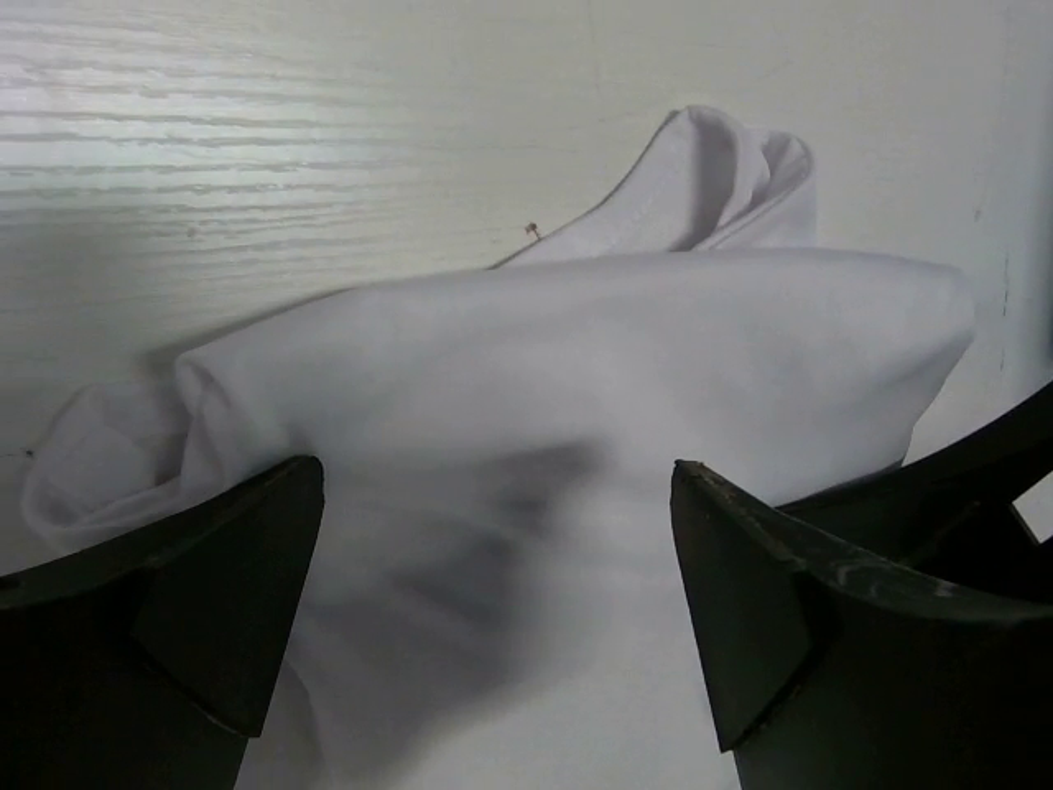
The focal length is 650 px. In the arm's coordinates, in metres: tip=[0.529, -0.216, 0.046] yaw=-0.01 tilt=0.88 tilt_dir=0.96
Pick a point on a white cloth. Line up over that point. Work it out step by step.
White cloth: at (491, 634)
Spot straight below the gripper: (448, 452)
Offset right in the picture ~ 0.018 m
Offset up in the picture ~ -0.063 m
Picture right, in the arm's axes = (cos(yaw), sin(yaw)) = (cos(-0.01), sin(-0.01)) = (1.000, -0.010)
Picture up, in the arm's axes = (-sin(yaw), cos(yaw)) = (0.010, 1.000)
Move = offset right * picture right + offset up * picture up = 0.018 * (1.000, -0.010) + (-0.063) * (0.010, 1.000) = (0.017, -0.063) m
New position = tip + move = (0.529, -0.216) + (0.017, -0.063) = (0.546, -0.279) m
Distance to move = sqrt(0.017**2 + (-0.063)**2) = 0.065 m
Lined up before the move (within 0.02 m)? 0.065 >= 0.02, so no
